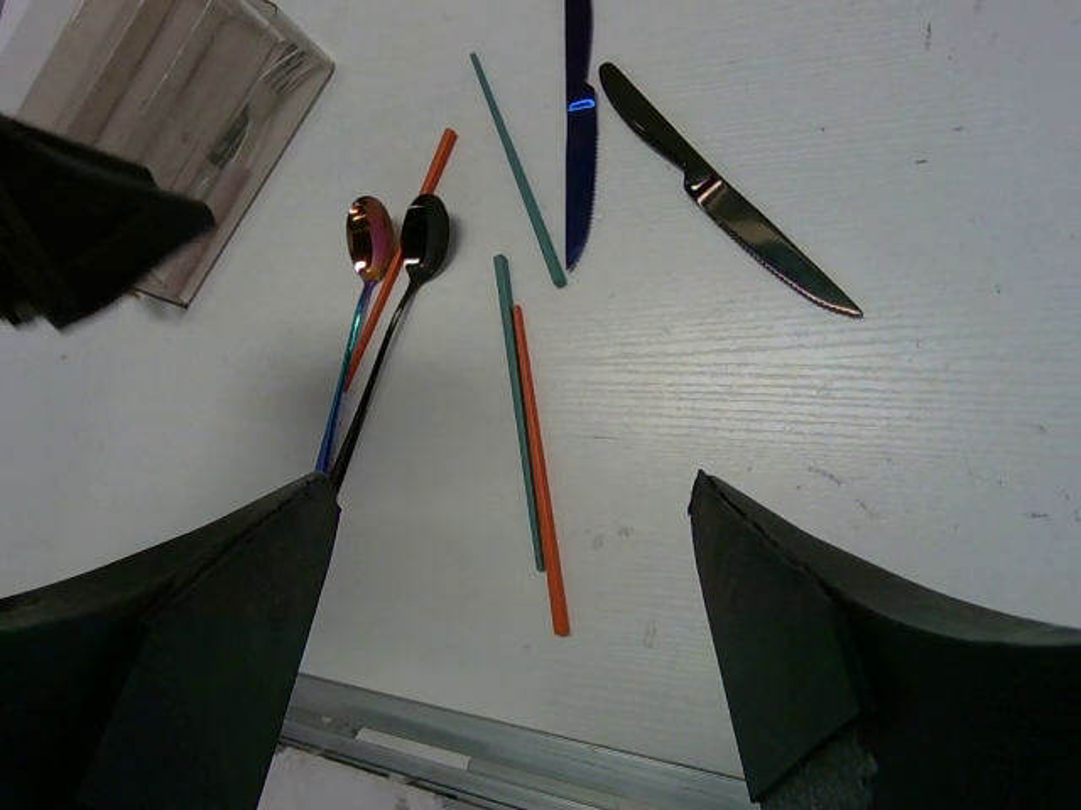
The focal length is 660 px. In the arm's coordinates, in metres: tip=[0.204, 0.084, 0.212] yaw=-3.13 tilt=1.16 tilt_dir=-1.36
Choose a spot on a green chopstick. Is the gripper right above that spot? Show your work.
Green chopstick: pixel (558, 274)
Going straight down, the gripper lands at: (694, 534)
Error right in the picture ≈ -0.070 m
Error up in the picture ≈ 0.149 m
Picture right, in the arm's axes = (cos(yaw), sin(yaw)) = (cos(-3.13), sin(-3.13)) = (-1.000, -0.012)
Picture up, in the arm's axes = (-sin(yaw), cos(yaw)) = (0.012, -1.000)
Move = error right × picture right + error up × picture up = -0.070 × (-1.000, -0.012) + 0.149 × (0.012, -1.000) = (0.072, -0.148) m
Target = tip + move = (0.204, 0.084) + (0.072, -0.148) = (0.276, -0.064) m
Distance to move = √(0.072² + (-0.148)²) = 0.165 m
Lined up (within 0.02 m)? 0.165 ≥ 0.02, so no
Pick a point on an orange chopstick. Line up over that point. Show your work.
Orange chopstick: pixel (561, 623)
Going straight down, the gripper lands at: (694, 534)
Error right in the picture ≈ -0.071 m
Error up in the picture ≈ -0.045 m
Picture right, in the arm's axes = (cos(yaw), sin(yaw)) = (cos(-3.13), sin(-3.13)) = (-1.000, -0.012)
Picture up, in the arm's axes = (-sin(yaw), cos(yaw)) = (0.012, -1.000)
Move = error right × picture right + error up × picture up = -0.071 × (-1.000, -0.012) + (-0.045) × (0.012, -1.000) = (0.070, 0.046) m
Target = tip + move = (0.204, 0.084) + (0.070, 0.046) = (0.274, 0.130) m
Distance to move = √(0.070² + 0.046²) = 0.084 m
Lined up already (within 0.02 m)? 0.084 ≥ 0.02, so no
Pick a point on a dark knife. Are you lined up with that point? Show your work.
Dark knife: pixel (727, 206)
Going straight down, the gripper lands at: (694, 534)
Error right in the picture ≈ 0.027 m
Error up in the picture ≈ 0.169 m
Picture right, in the arm's axes = (cos(yaw), sin(yaw)) = (cos(-3.13), sin(-3.13)) = (-1.000, -0.012)
Picture up, in the arm's axes = (-sin(yaw), cos(yaw)) = (0.012, -1.000)
Move = error right × picture right + error up × picture up = 0.027 × (-1.000, -0.012) + 0.169 × (0.012, -1.000) = (-0.025, -0.169) m
Target = tip + move = (0.204, 0.084) + (-0.025, -0.169) = (0.179, -0.085) m
Distance to move = √((-0.025)² + (-0.169)²) = 0.171 m
Lined up (within 0.02 m)? 0.171 ≥ 0.02, so no
